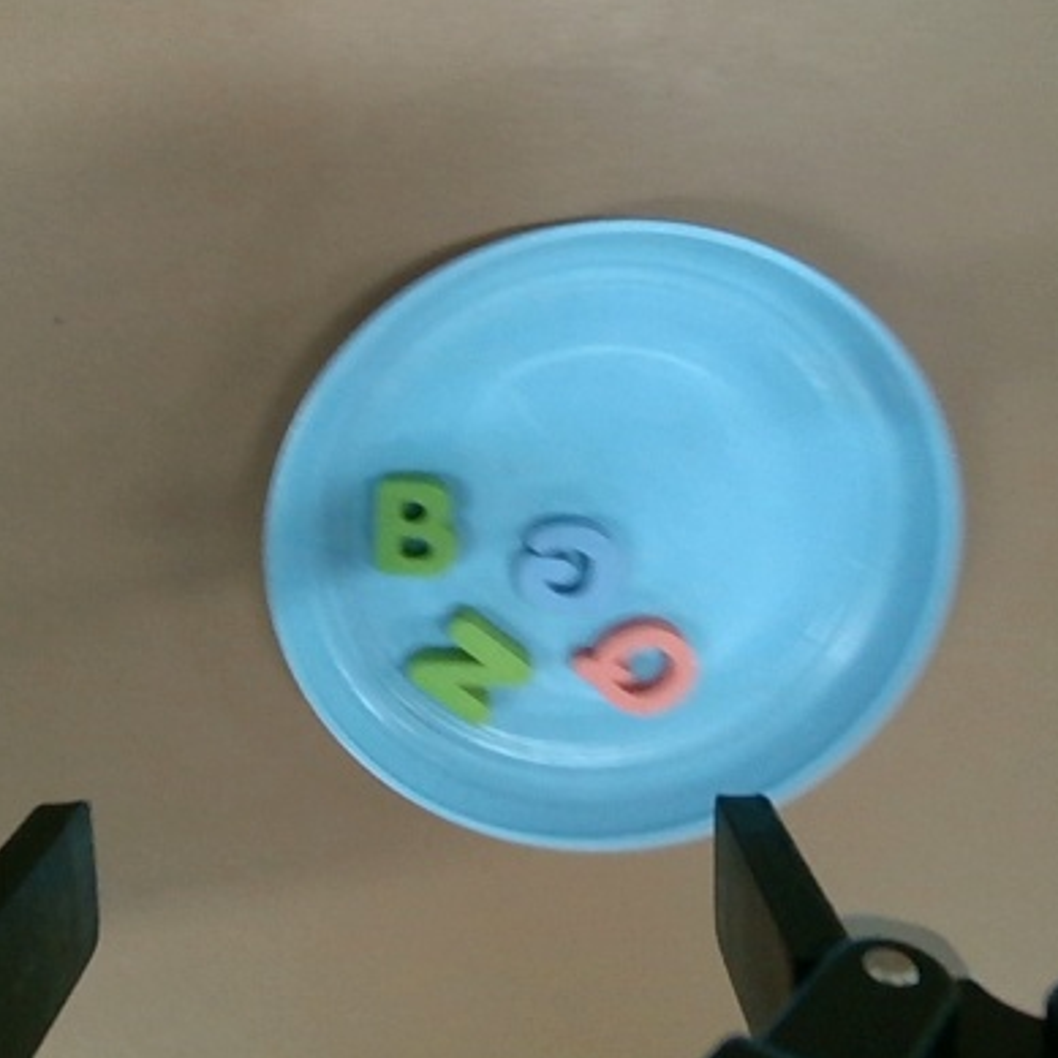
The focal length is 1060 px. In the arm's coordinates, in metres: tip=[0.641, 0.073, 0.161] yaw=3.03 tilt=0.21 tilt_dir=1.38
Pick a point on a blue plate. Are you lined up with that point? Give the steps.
Blue plate: at (659, 390)
Where the gripper would land: (440, 473)
Gap right in the picture ≈ 0.064 m
Gap up in the picture ≈ 0.024 m
Picture right, in the arm's axes = (cos(yaw), sin(yaw)) = (cos(3.03), sin(3.03)) = (-0.994, 0.111)
Picture up, in the arm's axes = (-sin(yaw), cos(yaw)) = (-0.111, -0.994)
Move = gap right · picture right + gap up · picture up = 0.064 · (-0.994, 0.111) + 0.024 · (-0.111, -0.994) = (-0.066, -0.017) m
Goal = tip + move = (0.641, 0.073) + (-0.066, -0.017) = (0.575, 0.056) m
Length of the move = √((-0.066)² + (-0.017)²) = 0.068 m
Lined up (within 0.02 m)? 0.068 ≥ 0.02, so no
